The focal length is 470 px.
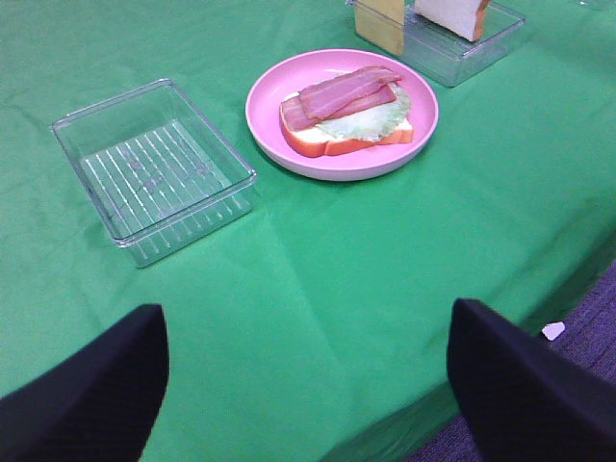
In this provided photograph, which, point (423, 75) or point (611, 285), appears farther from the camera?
point (611, 285)

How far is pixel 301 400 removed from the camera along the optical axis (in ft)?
1.15

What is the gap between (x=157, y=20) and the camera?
71.2 centimetres

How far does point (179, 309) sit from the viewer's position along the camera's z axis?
39.9 centimetres

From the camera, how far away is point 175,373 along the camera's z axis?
14.31 inches

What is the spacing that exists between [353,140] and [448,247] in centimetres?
14.8

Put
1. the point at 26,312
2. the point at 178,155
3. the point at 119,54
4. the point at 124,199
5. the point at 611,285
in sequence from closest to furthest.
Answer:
the point at 26,312
the point at 124,199
the point at 178,155
the point at 119,54
the point at 611,285

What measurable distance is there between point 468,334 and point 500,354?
1.4cm

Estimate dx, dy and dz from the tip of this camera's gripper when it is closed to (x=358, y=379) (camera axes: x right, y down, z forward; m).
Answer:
(0.040, 0.096, 0.238)

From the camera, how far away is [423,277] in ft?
1.36

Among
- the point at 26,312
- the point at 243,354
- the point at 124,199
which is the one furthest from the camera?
the point at 124,199

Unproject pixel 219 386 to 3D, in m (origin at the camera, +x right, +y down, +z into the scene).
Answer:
(-0.064, 0.132, 0.357)

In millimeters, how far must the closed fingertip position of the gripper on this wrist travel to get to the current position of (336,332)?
272

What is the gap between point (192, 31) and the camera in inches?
27.21

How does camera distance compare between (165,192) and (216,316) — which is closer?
(216,316)

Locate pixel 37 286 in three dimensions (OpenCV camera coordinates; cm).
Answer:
(-23.3, 6.6, 41.6)

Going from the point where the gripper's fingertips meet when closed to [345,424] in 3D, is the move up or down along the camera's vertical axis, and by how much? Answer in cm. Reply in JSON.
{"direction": "down", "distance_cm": 12.1}

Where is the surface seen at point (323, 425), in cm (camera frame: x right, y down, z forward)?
(1.3, 15.3, 33.8)

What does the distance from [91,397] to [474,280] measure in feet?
1.24

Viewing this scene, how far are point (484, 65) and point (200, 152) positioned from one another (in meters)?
0.37

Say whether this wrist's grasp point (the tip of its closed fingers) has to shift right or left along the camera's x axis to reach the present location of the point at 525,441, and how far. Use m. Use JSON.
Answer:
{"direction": "right", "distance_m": 0.039}

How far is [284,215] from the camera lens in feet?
1.52

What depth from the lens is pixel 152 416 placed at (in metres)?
0.11

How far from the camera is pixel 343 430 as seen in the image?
338mm

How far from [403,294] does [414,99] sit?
0.796 ft

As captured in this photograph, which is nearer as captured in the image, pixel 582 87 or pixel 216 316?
pixel 216 316

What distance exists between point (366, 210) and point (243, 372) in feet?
0.63
